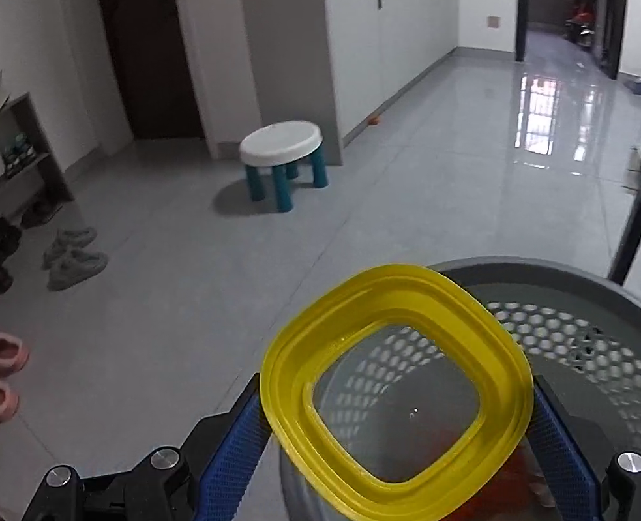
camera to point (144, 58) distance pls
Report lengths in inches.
70.7 inches

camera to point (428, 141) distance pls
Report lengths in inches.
59.9 inches

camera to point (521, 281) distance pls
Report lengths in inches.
10.5 inches

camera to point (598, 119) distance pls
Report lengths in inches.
64.1 inches

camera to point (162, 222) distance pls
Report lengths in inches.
53.3 inches

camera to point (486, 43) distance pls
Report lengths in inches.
102.6 inches

